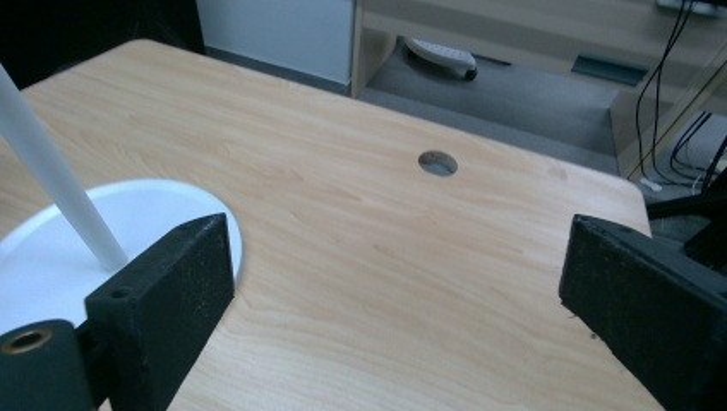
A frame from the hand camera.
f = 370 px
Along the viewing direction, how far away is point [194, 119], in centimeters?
48.6cm

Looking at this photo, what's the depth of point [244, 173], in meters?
0.423m

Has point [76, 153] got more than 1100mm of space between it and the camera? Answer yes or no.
no

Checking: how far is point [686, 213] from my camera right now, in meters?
1.192m

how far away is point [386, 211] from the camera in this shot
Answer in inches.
15.8in

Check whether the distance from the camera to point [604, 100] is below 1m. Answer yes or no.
no

